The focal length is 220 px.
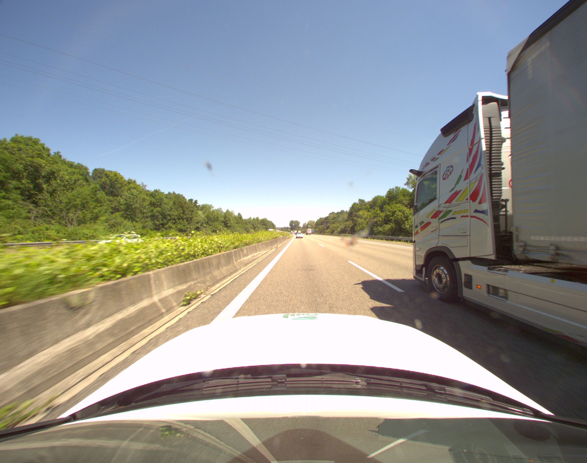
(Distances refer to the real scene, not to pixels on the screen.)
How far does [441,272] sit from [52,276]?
6.43 metres

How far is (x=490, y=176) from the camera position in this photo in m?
3.50

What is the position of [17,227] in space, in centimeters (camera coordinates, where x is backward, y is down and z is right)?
(-2015, -27, -2574)

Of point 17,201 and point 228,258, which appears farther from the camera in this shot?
point 17,201

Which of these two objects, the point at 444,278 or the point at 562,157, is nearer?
the point at 562,157

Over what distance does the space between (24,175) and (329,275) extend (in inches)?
2708

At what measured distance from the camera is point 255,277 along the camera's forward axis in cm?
750

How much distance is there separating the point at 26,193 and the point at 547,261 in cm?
7121

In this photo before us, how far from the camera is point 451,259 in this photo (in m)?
4.43

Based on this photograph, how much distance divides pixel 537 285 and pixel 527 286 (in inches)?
4.5

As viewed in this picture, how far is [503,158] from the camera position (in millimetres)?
3311

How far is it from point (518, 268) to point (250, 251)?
421 inches

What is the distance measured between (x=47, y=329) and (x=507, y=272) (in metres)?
5.79

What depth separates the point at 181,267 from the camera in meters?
5.12

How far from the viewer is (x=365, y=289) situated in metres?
5.68

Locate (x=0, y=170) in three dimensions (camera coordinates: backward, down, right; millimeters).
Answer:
(-34999, -9344, -47340)

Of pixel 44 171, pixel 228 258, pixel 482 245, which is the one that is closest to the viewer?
pixel 482 245

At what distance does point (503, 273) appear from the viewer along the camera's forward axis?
3317 millimetres

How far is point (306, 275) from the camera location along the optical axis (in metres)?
8.03

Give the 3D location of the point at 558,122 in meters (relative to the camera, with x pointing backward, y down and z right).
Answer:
(-2.86, -1.39, 3.40)

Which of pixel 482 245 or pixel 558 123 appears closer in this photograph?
pixel 558 123

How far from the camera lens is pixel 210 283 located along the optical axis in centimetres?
630

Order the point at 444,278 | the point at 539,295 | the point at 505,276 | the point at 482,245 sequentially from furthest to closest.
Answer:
1. the point at 444,278
2. the point at 482,245
3. the point at 505,276
4. the point at 539,295
